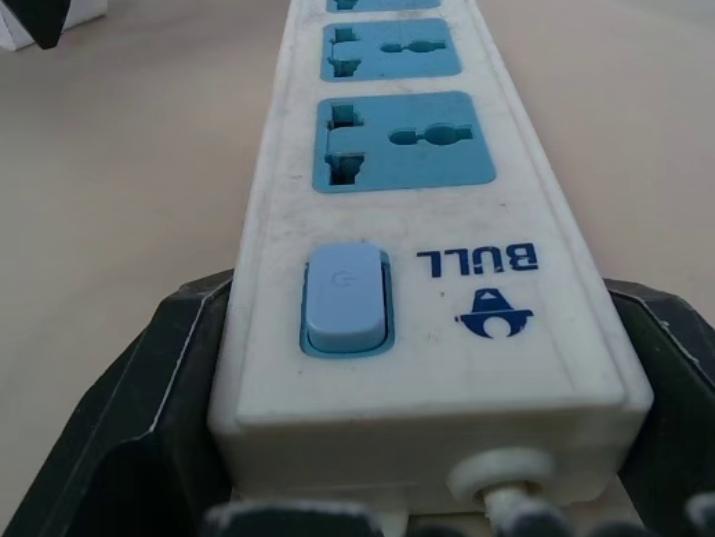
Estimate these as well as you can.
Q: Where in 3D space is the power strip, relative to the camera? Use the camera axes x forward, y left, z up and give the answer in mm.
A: (69, -8, -15)
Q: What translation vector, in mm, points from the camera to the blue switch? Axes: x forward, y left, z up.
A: (69, 2, -11)
